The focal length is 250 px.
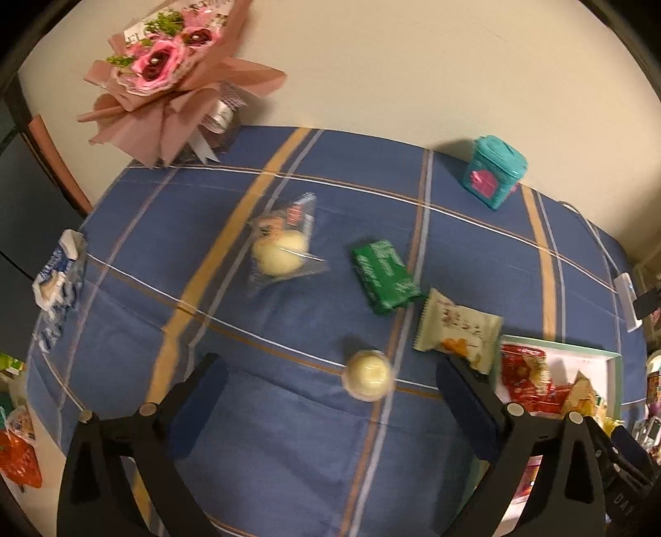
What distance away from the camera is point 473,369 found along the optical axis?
210mm

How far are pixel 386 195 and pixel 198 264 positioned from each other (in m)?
0.257

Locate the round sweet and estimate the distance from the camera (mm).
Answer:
(369, 375), 192 mm

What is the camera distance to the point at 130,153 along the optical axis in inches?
9.19

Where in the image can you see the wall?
[413,62]

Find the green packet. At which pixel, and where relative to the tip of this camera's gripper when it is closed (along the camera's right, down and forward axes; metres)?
[384, 275], offset (0.054, -0.043, 0.113)

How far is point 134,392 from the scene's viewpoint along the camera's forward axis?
0.207 m

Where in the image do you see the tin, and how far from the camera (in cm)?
[496, 172], 26.7 cm

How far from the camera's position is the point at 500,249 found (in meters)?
0.282

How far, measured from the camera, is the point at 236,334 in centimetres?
24.2

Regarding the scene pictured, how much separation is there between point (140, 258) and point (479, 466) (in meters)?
0.473

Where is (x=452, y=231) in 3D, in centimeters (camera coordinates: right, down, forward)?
(15.9, -6.7, 29.4)

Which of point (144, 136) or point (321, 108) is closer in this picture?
point (144, 136)

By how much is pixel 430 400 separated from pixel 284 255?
0.197 metres

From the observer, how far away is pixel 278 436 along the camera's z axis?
198mm

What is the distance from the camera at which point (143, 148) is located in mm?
248

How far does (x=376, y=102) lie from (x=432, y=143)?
12.2 centimetres

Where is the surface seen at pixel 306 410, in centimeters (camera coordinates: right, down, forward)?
(-2.1, 11.5, 20.9)

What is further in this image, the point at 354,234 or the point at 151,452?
the point at 354,234

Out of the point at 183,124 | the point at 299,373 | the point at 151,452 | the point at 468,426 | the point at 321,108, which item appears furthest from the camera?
the point at 321,108

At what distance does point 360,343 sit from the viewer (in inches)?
9.33
